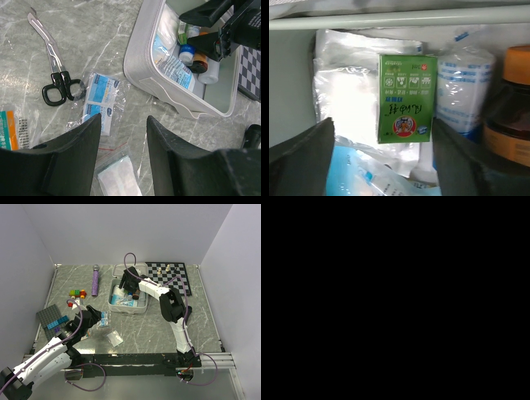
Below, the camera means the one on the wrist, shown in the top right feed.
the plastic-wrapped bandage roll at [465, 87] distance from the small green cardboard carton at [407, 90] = 3.4 cm.
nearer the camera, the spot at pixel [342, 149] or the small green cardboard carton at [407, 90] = The small green cardboard carton at [407, 90].
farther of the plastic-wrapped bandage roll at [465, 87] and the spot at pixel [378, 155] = The spot at pixel [378, 155].
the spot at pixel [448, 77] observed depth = 12.8 cm.
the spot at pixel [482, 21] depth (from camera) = 7.6 cm.
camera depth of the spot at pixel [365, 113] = 17.6 cm.
